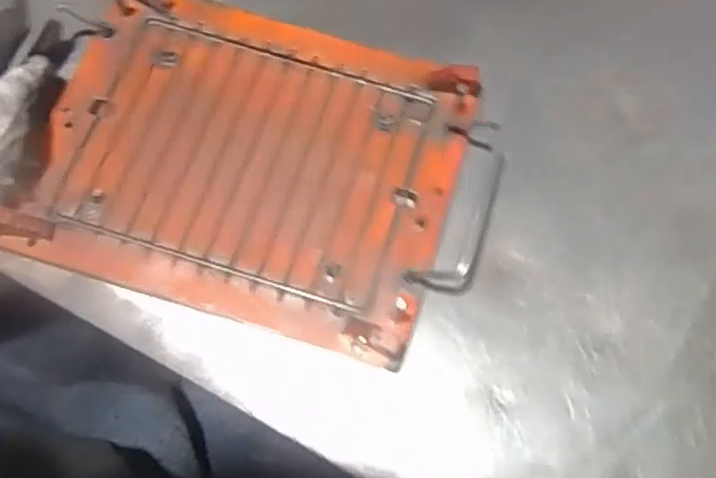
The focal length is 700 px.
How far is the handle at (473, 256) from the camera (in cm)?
52.2
